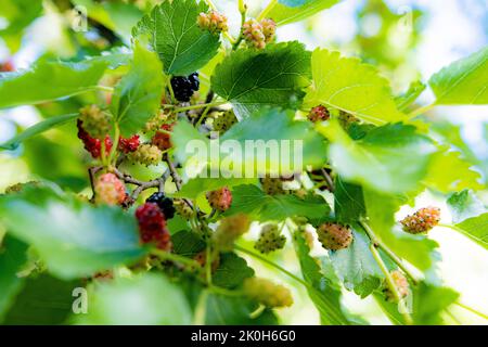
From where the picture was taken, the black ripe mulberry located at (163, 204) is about 39.5 centimetres away.
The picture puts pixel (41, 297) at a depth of 35.7 centimetres.
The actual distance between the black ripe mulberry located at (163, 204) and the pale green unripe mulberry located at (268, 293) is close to 8.8 centimetres.
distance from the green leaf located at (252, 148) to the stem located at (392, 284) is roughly 10.3 centimetres
